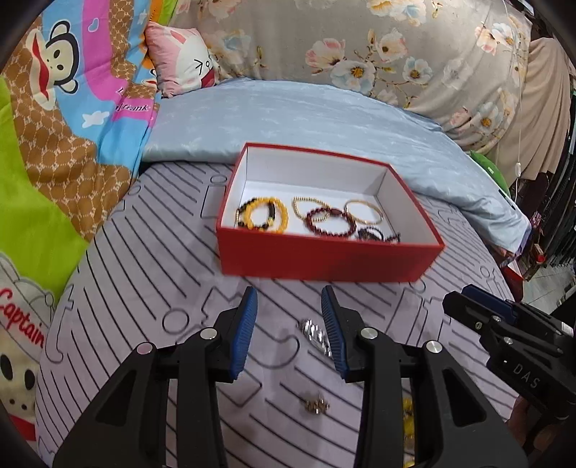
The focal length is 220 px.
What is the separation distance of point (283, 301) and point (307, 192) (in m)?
0.186

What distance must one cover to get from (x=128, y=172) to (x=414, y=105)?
1.272 metres

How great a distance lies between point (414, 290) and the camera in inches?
8.86

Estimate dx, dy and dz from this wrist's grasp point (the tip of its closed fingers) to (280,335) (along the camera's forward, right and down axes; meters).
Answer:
(0.045, -0.007, 0.053)

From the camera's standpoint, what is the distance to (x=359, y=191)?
0.352 metres

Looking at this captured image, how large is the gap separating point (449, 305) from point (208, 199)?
0.298 meters

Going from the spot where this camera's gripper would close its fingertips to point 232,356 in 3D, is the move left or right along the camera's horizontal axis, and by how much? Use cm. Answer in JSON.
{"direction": "left", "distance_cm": 2.0}

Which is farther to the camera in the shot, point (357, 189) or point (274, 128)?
point (274, 128)

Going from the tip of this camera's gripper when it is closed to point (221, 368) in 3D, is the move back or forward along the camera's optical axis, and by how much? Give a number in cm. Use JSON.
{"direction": "back", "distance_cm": 6.8}

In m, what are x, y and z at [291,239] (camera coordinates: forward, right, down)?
(0.174, 0.002, 0.005)

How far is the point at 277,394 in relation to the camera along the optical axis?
13.9 cm

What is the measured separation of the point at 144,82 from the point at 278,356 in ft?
2.519

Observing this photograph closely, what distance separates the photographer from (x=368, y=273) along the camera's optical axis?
0.212 m

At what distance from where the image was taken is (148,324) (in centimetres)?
15.7

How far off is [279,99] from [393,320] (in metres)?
0.741

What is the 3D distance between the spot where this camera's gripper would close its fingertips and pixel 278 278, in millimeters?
85

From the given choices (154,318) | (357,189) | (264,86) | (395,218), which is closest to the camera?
(154,318)

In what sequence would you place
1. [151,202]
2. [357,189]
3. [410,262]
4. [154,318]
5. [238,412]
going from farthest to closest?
[357,189] > [151,202] > [410,262] > [154,318] > [238,412]

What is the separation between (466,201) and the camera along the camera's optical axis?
39.6 cm

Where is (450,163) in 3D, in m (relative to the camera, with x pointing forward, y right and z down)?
(0.565, 0.542, -0.234)

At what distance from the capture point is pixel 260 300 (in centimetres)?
19.7

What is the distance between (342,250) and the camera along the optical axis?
0.184 metres

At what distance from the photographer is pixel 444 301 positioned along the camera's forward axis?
0.130 meters

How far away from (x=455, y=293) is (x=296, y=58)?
109.8 centimetres

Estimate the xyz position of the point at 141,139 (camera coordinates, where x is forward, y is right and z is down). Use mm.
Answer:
(321, -276, -177)

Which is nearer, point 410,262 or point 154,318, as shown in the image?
point 154,318
